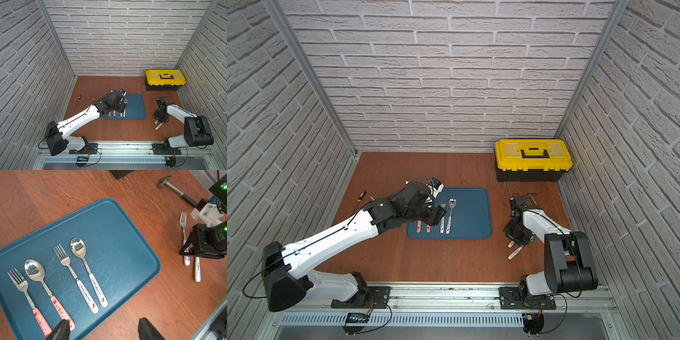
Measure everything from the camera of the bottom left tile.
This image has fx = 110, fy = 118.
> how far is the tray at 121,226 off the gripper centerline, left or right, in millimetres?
Right 49mm.
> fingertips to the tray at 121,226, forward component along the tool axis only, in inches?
11.4in.
